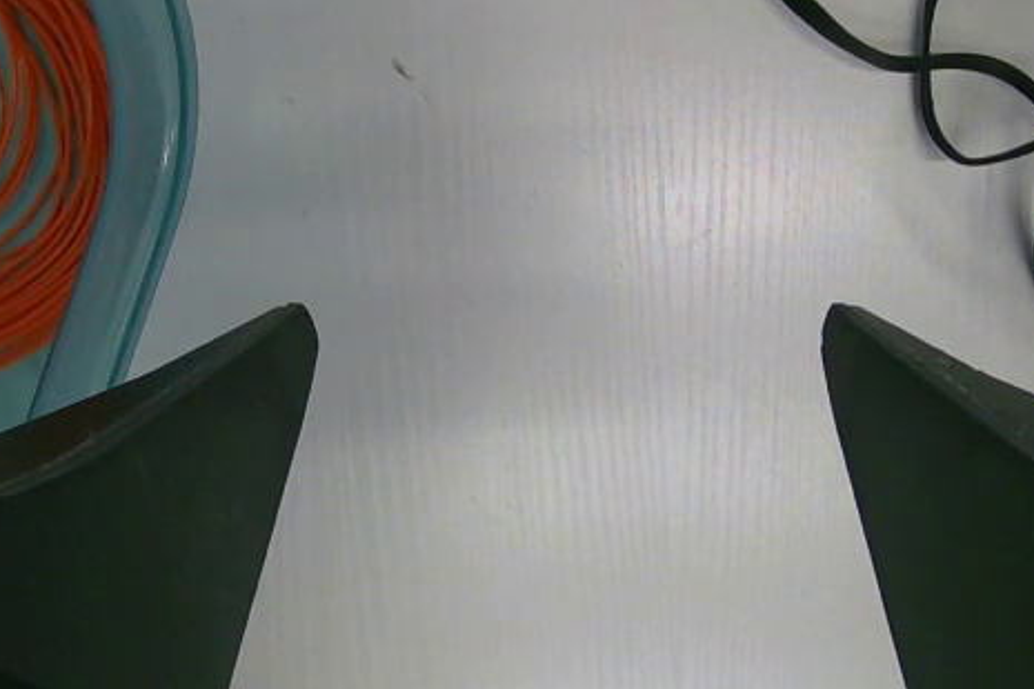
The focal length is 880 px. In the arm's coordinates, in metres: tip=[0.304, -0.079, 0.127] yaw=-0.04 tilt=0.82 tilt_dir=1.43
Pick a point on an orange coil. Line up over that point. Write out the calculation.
Orange coil: at (58, 123)
Where the gripper would land: (529, 254)
Error right in the picture: about -0.131 m
Error up in the picture: about 0.039 m
Picture right, in the arm's axes = (cos(yaw), sin(yaw)) = (cos(-0.04), sin(-0.04)) = (0.999, -0.040)
Picture up, in the arm's axes = (-sin(yaw), cos(yaw)) = (0.040, 0.999)
Move = error right * picture right + error up * picture up = -0.131 * (0.999, -0.040) + 0.039 * (0.040, 0.999) = (-0.129, 0.044) m
Target = tip + move = (0.304, -0.079) + (-0.129, 0.044) = (0.175, -0.035) m
Length of the move = sqrt((-0.129)^2 + 0.044^2) = 0.136 m
Lined up before moving (within 0.02 m)? 0.136 >= 0.02, so no
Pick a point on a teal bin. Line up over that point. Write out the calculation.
Teal bin: at (158, 123)
Where the gripper would land: (529, 254)
Error right in the picture: about -0.076 m
Error up in the picture: about 0.036 m
Picture right, in the arm's axes = (cos(yaw), sin(yaw)) = (cos(-0.04), sin(-0.04)) = (0.999, -0.040)
Picture up, in the arm's axes = (-sin(yaw), cos(yaw)) = (0.040, 0.999)
Move = error right * picture right + error up * picture up = -0.076 * (0.999, -0.040) + 0.036 * (0.040, 0.999) = (-0.074, 0.039) m
Target = tip + move = (0.304, -0.079) + (-0.074, 0.039) = (0.230, -0.040) m
Length of the move = sqrt((-0.074)^2 + 0.039^2) = 0.084 m
Lined up before moving (within 0.02 m)? 0.084 >= 0.02, so no
